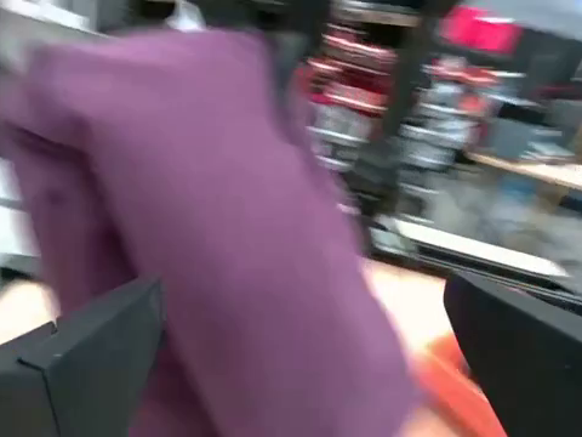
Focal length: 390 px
### Of the point at (560, 165) and the point at (408, 242), which one is farther from the camera?
point at (560, 165)

### Depth to the point at (279, 61), please. Report lengths in centimeters. Leave out the unit.
20.3

### Give me the direct distance from the point at (560, 165) to the point at (43, 345). Report lengths in centimeters. Leave out the unit.
252.3

### Which is the far one, the point at (463, 26) or the point at (443, 372)?
point at (463, 26)

### What's the distance from my viewpoint to the point at (43, 345) in centimeters? Leave out the unit.
6.3

### does the point at (95, 290) sit further than 9 cm away from the lens
(yes/no)
Yes

### In the actual world, the point at (463, 26) is how far from the point at (95, 290) in centimeters? Leave out the unit.
206.7

